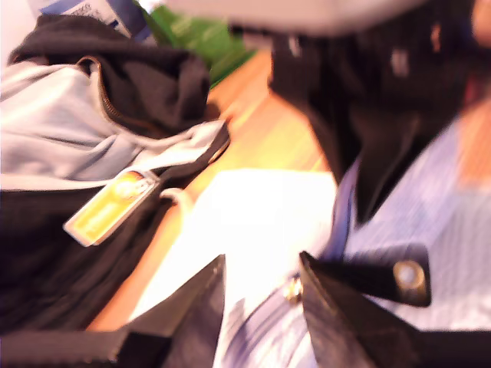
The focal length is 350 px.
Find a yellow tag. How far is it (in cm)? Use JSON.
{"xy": [100, 218], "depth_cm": 38.5}
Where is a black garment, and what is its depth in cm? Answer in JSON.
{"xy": [156, 88], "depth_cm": 41.7}
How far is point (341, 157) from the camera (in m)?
0.160
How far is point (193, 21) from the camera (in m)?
0.452
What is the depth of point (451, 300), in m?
0.202
